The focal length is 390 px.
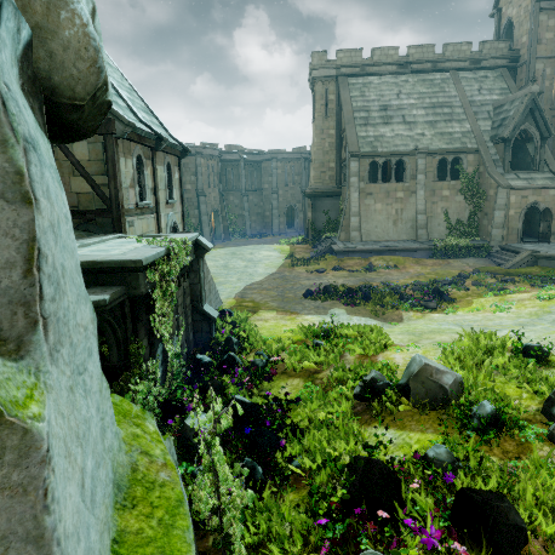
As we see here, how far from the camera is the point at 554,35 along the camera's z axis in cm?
3051

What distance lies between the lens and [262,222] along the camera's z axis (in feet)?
164

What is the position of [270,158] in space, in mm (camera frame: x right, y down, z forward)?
(-911, -15145, 48203)

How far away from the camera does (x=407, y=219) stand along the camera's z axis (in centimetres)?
2978

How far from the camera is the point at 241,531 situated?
15.5ft

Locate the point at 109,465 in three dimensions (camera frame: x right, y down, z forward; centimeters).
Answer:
(-150, 167, 348)

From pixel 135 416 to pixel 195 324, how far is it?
29.9ft

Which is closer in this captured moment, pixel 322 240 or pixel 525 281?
pixel 525 281

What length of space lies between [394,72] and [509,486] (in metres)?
35.1

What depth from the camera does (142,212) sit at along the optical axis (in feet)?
50.2

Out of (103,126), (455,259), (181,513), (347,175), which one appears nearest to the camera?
(181,513)

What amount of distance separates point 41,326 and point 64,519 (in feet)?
3.82

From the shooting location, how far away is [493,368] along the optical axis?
8.27m

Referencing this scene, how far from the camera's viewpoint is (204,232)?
40210 millimetres

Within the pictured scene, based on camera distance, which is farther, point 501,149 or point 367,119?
point 367,119

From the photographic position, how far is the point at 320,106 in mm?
33795

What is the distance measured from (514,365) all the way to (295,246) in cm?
2662

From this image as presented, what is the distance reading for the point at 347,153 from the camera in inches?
1164

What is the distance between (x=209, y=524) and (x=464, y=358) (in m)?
6.09

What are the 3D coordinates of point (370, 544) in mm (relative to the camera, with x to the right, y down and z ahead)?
(985, 2854, 4334)

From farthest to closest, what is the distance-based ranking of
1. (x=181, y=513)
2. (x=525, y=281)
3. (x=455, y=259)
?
(x=455, y=259), (x=525, y=281), (x=181, y=513)

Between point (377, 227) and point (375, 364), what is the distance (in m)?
22.5

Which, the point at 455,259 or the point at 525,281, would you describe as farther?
the point at 455,259
